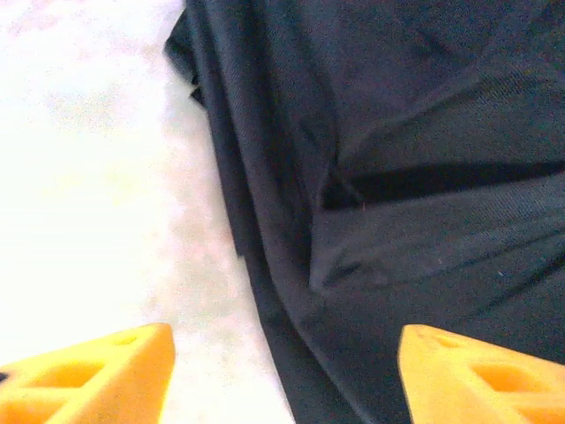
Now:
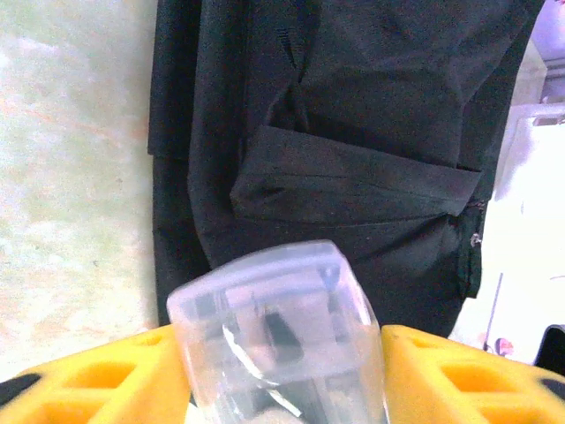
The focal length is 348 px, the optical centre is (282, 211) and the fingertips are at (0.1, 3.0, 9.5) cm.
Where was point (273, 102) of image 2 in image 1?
[319, 189]
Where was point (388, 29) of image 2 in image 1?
[426, 54]
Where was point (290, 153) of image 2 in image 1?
[349, 232]
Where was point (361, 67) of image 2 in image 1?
[397, 117]
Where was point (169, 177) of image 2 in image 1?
[260, 271]
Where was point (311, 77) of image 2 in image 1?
[347, 150]
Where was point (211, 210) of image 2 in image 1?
[299, 301]
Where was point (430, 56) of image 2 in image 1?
[488, 61]
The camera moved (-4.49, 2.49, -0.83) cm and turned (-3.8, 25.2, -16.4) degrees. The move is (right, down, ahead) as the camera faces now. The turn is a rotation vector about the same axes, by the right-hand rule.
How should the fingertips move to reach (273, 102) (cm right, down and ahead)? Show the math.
Same point in image 1: (319, 189)
Lens distortion: small
Without the rotation = (319, 189) rotated by (3.8, -25.2, 16.4) degrees = (172, 153)
Disparity in x = 172 - 273 = -101 px
Pixels from centre = 172 - 282 = -110 px
Depth = (focal length · move right - pixels from centre · move ahead) / disparity = (348 · (-4.49) - (-110) · (-0.83)) / (-101) = (-1562.52 - 91.3) / (-101) = -1653.82 / (-101) = 16.4 cm
Right of the camera = (x - centre x) · depth / focal length = (273 - 282) · 16.4 / 348 = -0.4 cm
Down from the camera = (y - centre y) · depth / focal length = (102 - 211) · 16.4 / 348 = -5.1 cm
From the fingertips = (right, down, depth) - fingertips = (-0.4, -5.1, 16.4) - (0.1, 3.0, 9.5) = (-0.5, -8.1, 6.9) cm
Between the fingers? no
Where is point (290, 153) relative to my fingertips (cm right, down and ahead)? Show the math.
Same point in image 1: (349, 232)
Lens distortion: small
Without the rotation = (349, 232) rotated by (3.8, -25.2, 16.4) degrees = (190, 205)
Disparity in x = 190 - 290 = -100 px
Pixels from centre = 190 - 282 = -92 px
Depth = (focal length · move right - pixels from centre · move ahead) / disparity = (348 · (-4.49) - (-92) · (-0.83)) / (-100) = (-1562.52 - 76.36) / (-100) = -1638.88 / (-100) = 16.4 cm
Right of the camera = (x - centre x) · depth / focal length = (290 - 282) · 16.4 / 348 = 0.4 cm
Down from the camera = (y - centre y) · depth / focal length = (153 - 211) · 16.4 / 348 = -2.7 cm
From the fingertips = (right, down, depth) - fingertips = (0.4, -2.7, 16.4) - (0.1, 3.0, 9.5) = (0.3, -5.7, 6.9) cm
Between the fingers? no
